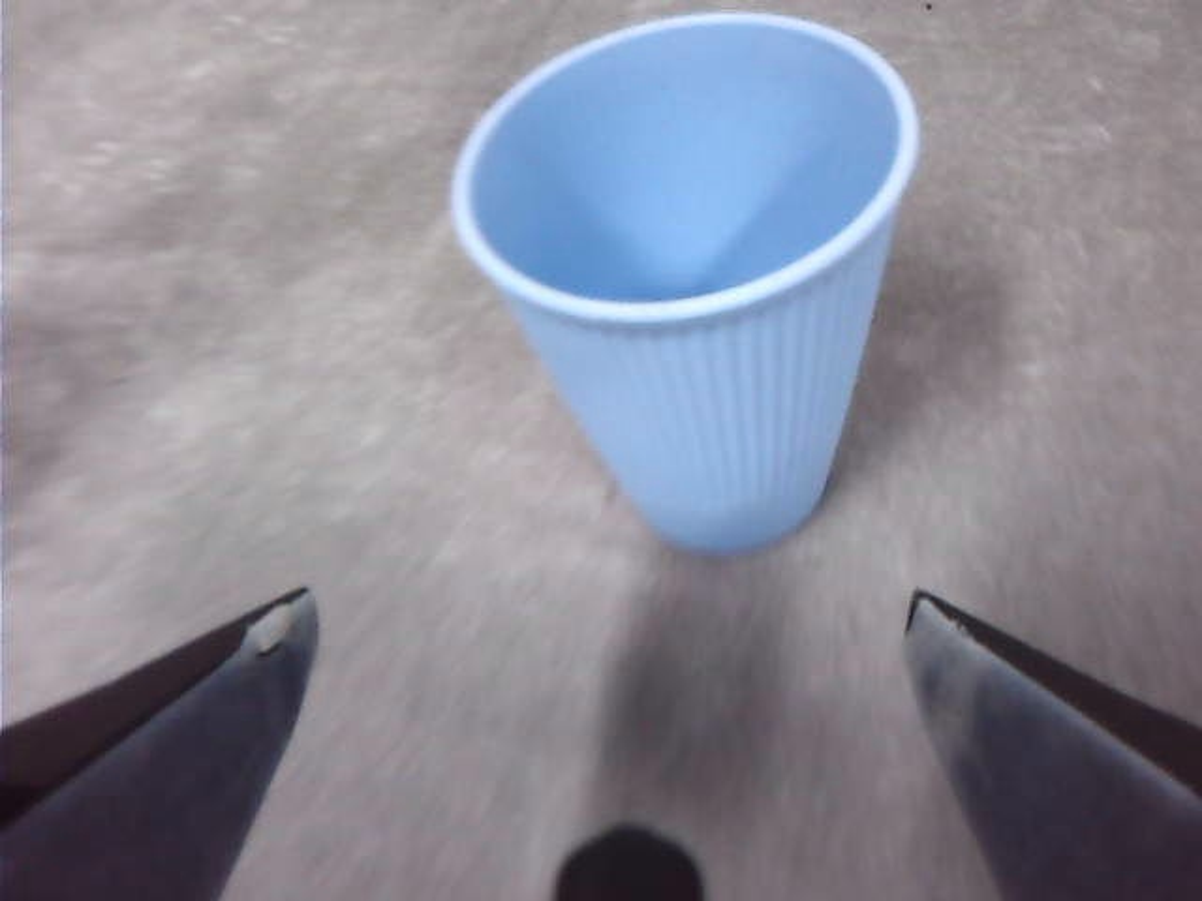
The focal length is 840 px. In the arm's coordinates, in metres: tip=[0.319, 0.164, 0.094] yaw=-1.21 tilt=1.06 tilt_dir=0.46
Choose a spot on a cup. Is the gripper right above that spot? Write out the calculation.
Cup: at (673, 198)
Going straight down, the gripper lands at: (666, 772)
Offset right in the image ≈ 0.014 m
Offset up in the image ≈ 0.102 m
Image right, in the arm's axes = (cos(yaw), sin(yaw)) = (cos(-1.21), sin(-1.21)) = (0.353, -0.936)
Image up, in the arm's axes = (-sin(yaw), cos(yaw)) = (0.936, 0.353)
Move = offset right × image right + offset up × image up = 0.014 × (0.353, -0.936) + 0.102 × (0.936, 0.353) = (0.100, 0.023) m
New position = tip + move = (0.319, 0.164) + (0.100, 0.023) = (0.419, 0.187) m
Distance to move = √(0.100² + 0.023²) = 0.103 m
Lined up (within 0.02 m)? 0.103 ≥ 0.02, so no
